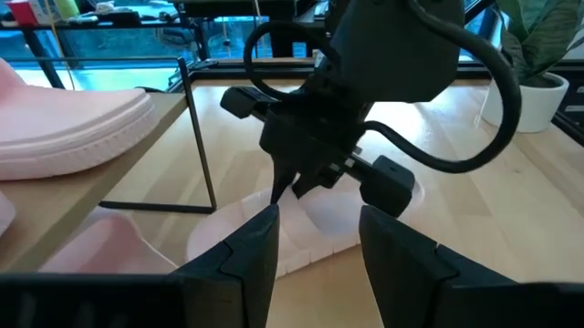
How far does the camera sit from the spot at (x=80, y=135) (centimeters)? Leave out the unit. 15.6
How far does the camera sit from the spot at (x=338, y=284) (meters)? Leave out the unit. 0.272
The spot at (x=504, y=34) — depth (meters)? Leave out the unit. 0.443
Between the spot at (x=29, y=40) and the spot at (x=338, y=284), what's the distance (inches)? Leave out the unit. 113.8
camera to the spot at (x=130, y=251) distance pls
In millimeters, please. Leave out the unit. 310
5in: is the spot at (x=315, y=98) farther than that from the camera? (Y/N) Y
